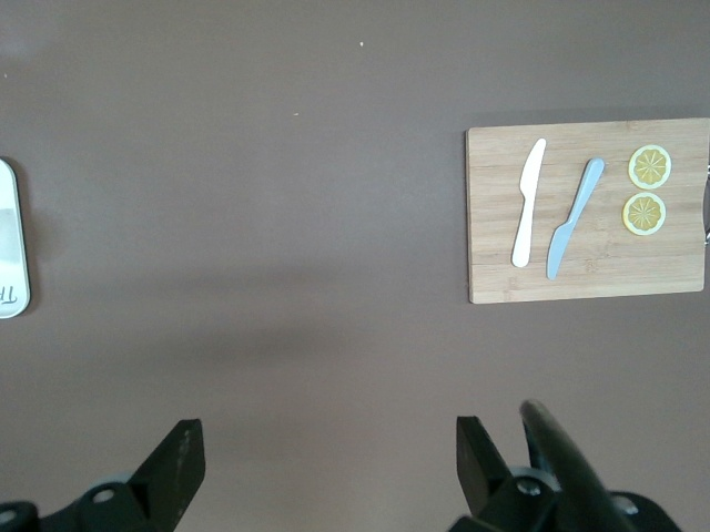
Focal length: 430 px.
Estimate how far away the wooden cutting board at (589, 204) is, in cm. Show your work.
True size ≈ 23.2 cm
Opposite edges: (586, 124), (593, 296)
Size in pixels = sqrt((593 - 586)^2 + (296 - 124)^2) = 172 px
Distance = focal length * true size / size in pixels = 430 * 23.2 / 172 = 58.0 cm
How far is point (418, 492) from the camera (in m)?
0.628
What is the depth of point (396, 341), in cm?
60.4
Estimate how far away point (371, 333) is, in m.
0.602
